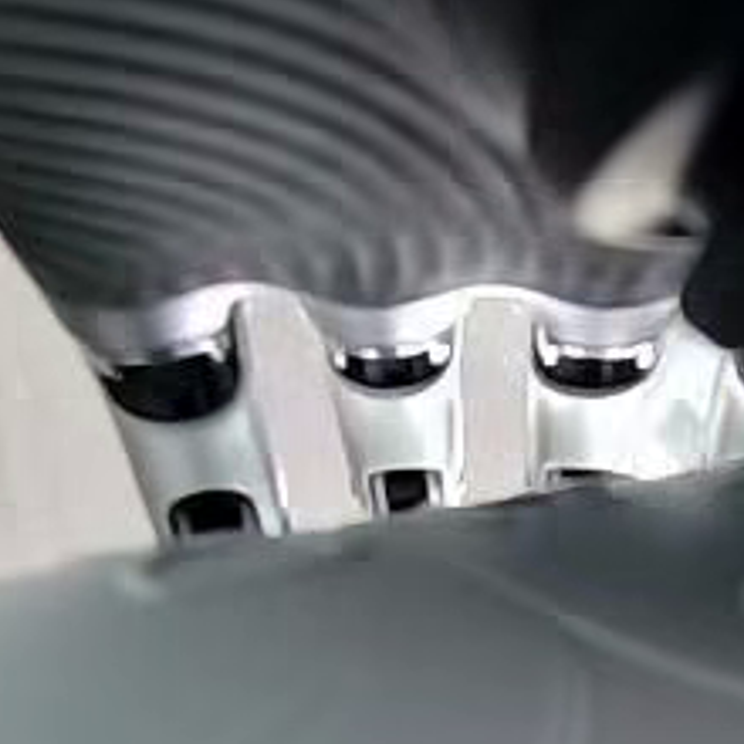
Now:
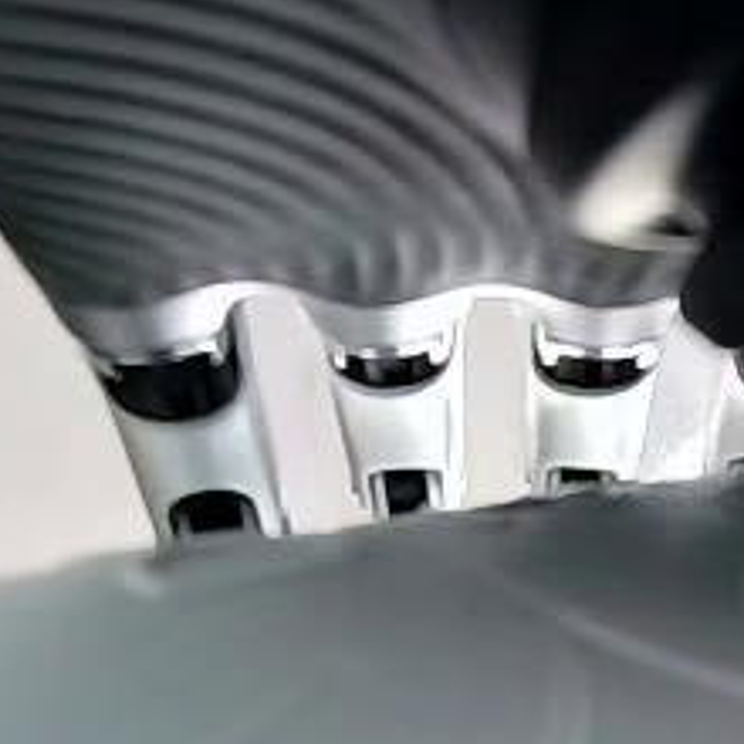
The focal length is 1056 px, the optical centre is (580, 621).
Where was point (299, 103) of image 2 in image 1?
on the gripper
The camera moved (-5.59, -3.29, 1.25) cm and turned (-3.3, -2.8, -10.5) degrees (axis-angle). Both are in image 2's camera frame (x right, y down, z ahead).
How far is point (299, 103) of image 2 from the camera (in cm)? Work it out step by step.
Match in image 1: it moves with the camera, so can't triangulate
Depth by eye: about 6.9 cm
